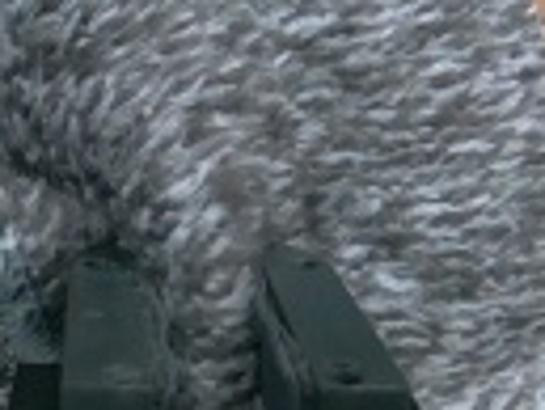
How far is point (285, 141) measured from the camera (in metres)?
0.12

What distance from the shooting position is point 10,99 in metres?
0.11

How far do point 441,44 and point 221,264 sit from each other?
5.5cm

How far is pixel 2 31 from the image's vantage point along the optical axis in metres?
0.11

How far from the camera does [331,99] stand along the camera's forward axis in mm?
127

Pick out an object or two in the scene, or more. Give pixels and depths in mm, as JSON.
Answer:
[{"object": "grey cloth", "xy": [213, 107], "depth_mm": 105}]

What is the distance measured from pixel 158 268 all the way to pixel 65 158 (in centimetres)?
2.0

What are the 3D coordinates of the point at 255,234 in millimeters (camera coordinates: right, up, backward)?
(-2, -3, -106)

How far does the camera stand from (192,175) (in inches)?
3.97

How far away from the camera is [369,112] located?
0.427 ft

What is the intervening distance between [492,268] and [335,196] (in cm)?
2.6

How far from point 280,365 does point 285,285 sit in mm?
12

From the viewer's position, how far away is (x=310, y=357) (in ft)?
0.27

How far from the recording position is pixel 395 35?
0.13 m

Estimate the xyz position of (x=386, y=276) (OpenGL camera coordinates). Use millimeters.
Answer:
(15, -10, -127)
